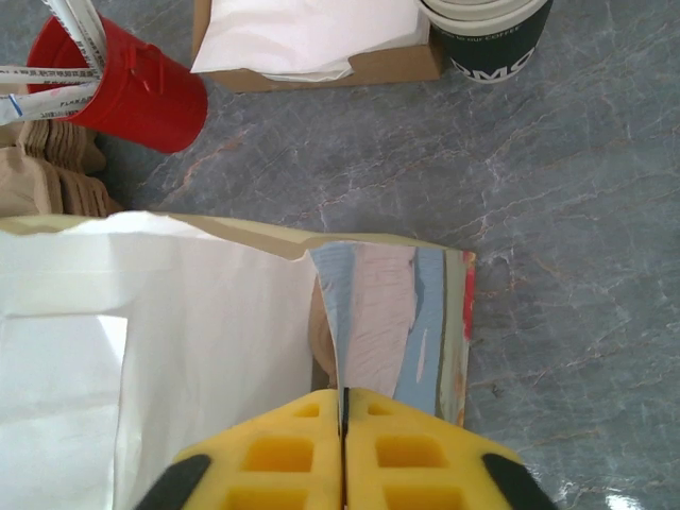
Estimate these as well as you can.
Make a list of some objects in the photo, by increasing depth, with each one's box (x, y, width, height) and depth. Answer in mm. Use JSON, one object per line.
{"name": "paper cup", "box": [419, 0, 135, 84], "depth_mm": 258}
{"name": "cardboard box", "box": [192, 0, 251, 92], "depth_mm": 310}
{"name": "white napkin", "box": [192, 0, 236, 82], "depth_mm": 329}
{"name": "red bucket", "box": [28, 17, 179, 136], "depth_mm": 351}

